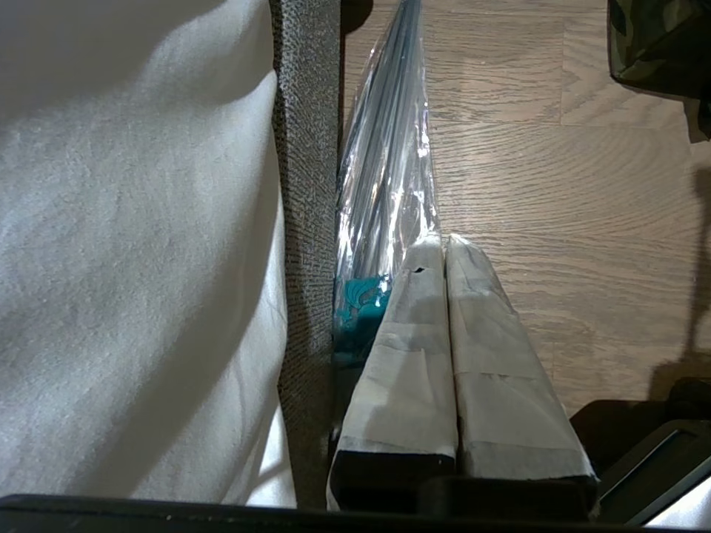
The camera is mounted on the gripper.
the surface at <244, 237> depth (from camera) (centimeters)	20.1
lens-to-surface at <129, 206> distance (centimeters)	13.0
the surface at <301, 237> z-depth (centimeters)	31.2
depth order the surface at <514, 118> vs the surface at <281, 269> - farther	surface at <514, 118>
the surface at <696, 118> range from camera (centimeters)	53.9
